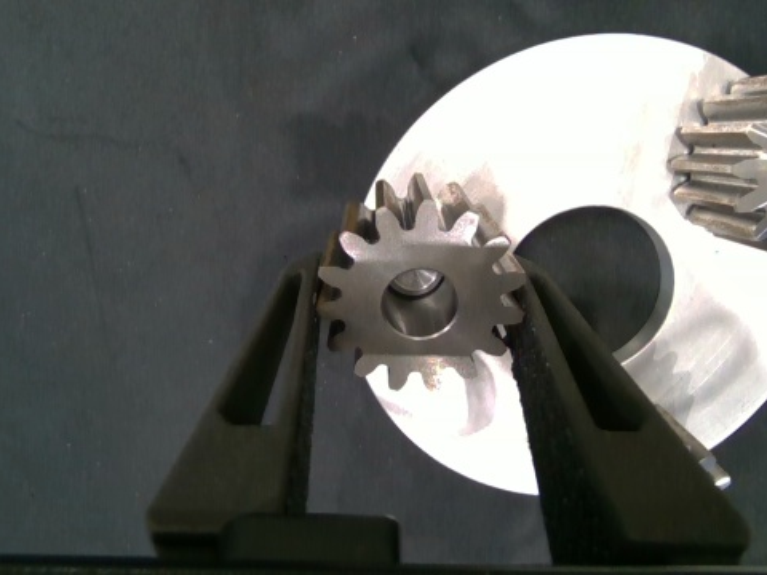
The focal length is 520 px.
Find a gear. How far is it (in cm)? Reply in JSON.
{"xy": [416, 285], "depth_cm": 12.0}
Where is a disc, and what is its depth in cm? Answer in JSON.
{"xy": [550, 134], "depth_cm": 13.7}
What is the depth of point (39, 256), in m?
0.155
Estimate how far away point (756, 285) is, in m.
0.149
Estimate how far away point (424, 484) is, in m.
0.175
